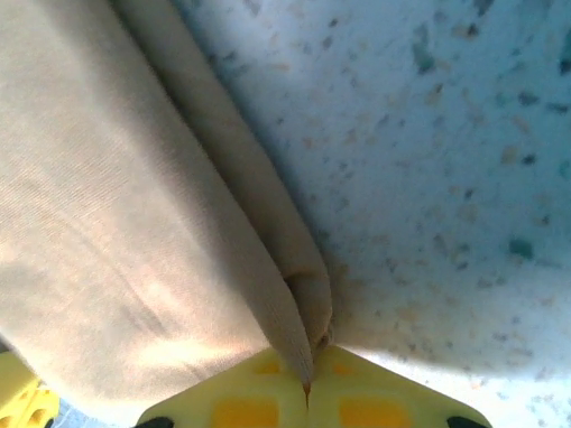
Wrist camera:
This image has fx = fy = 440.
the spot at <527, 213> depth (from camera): 2.3 in
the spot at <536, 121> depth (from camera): 2.0 in
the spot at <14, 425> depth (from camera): 7.8 in
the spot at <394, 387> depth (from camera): 2.8 in
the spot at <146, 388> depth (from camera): 5.2 in
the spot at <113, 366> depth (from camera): 5.3 in
